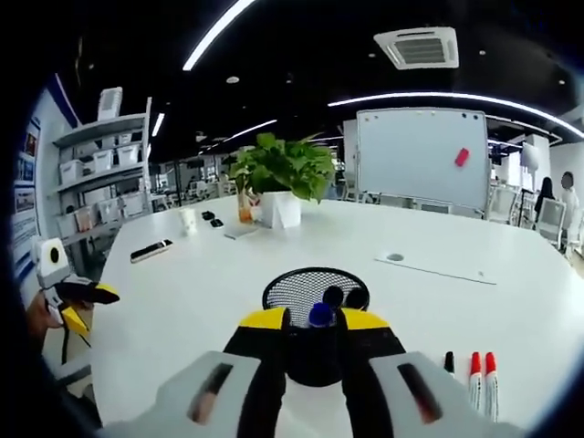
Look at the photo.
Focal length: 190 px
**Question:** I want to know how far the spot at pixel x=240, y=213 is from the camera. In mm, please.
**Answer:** 789 mm.

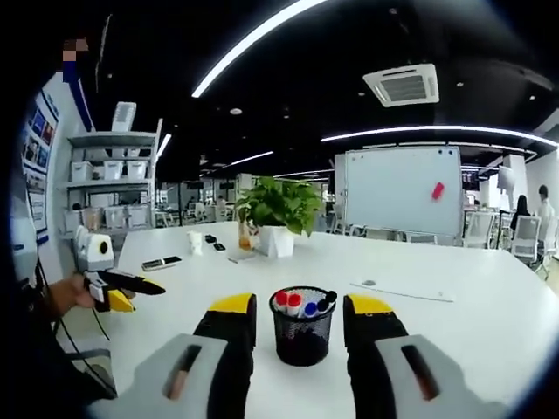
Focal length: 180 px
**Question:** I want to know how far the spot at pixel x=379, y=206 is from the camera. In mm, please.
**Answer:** 1225 mm.

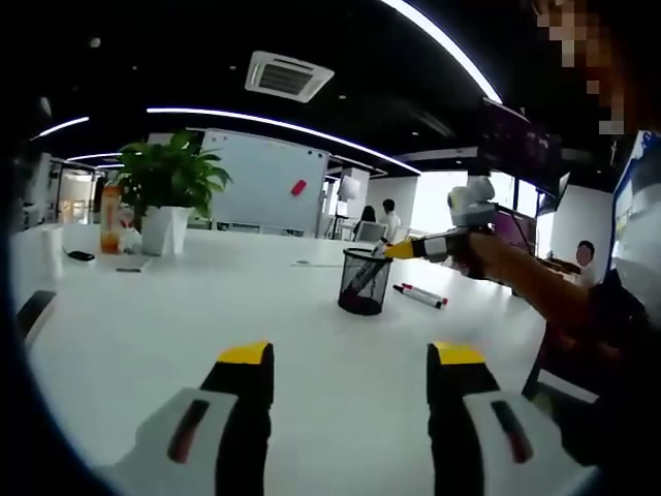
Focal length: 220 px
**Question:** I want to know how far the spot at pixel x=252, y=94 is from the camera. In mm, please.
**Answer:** 2482 mm.

